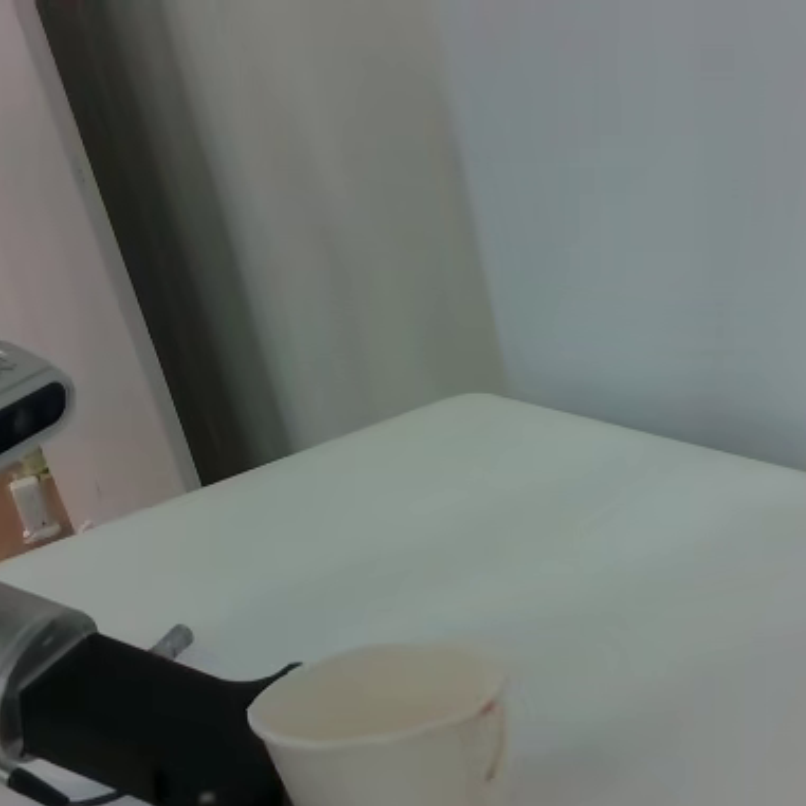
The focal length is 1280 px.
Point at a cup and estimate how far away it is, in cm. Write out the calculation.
Pixel: (419, 741)
Opposite edges: (293, 801), (504, 796)
Span in the image = √((504 - 293)² + (801 - 796)²) = 211 px
Real span ≈ 6.5 cm
Distance from the camera = focal length · real span / span in the image = 1280 · 6.5 / 211 = 39.4 cm
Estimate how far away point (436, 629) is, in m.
0.62
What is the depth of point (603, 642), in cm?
57.6
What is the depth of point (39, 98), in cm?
172.0
